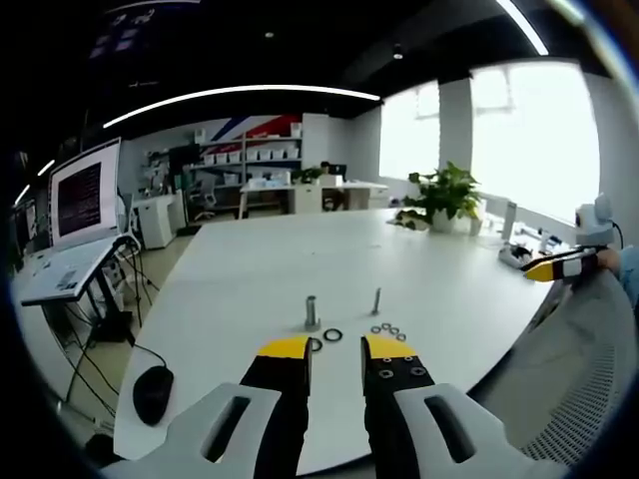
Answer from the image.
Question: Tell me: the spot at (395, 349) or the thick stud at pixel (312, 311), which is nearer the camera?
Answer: I'd say the spot at (395, 349).

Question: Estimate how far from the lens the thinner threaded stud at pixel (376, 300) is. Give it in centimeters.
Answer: Roughly 40.6 cm from the viewpoint.

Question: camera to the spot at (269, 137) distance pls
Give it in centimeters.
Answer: Close to 485.2 cm.

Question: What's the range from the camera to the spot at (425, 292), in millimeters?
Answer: Roughly 485 mm.

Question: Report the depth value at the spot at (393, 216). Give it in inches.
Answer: The depth is 49.2 in.

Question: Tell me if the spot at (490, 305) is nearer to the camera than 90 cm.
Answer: yep

